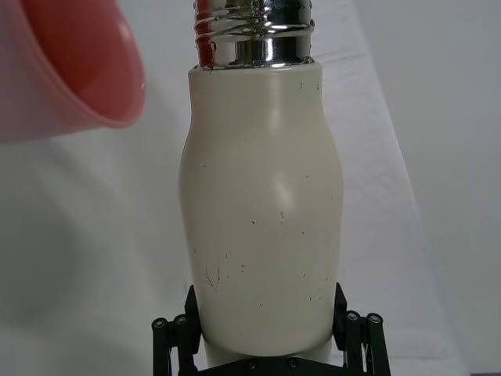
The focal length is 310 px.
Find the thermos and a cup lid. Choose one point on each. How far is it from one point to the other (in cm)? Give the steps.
Thermos: at (261, 211), depth ≈ 10.8 cm
Cup lid: at (66, 66), depth ≈ 14.7 cm
Gap in the image plane ≈ 11.4 cm
Depth gap = 14.7 - 10.8 = 3.9 cm
Straight-line distance = sqrt(gap in the image plane^2 + depth gap^2) = sqrt(11.4^2 + 3.9^2) = 12.0 cm
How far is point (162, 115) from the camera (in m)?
0.354
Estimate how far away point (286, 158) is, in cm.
10.5
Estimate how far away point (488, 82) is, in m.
0.535
